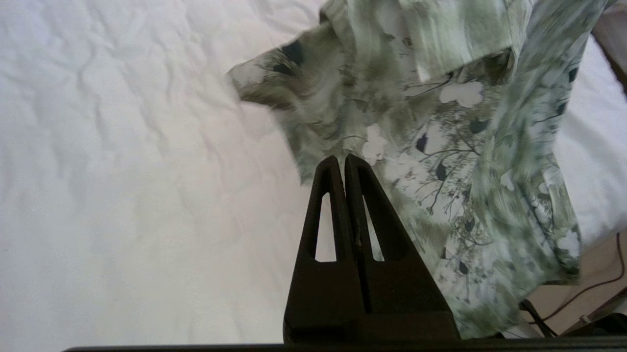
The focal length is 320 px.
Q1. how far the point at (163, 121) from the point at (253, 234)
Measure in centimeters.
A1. About 21.5 cm apart.

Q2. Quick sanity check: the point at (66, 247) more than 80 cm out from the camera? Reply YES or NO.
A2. NO

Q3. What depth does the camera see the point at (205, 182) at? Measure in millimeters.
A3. I'd estimate 463 mm.

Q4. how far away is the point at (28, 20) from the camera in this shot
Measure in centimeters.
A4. Estimated at 47.0 cm.

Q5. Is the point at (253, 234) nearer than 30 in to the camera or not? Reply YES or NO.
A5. YES

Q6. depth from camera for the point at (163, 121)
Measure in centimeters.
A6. I'd say 47.0 cm.

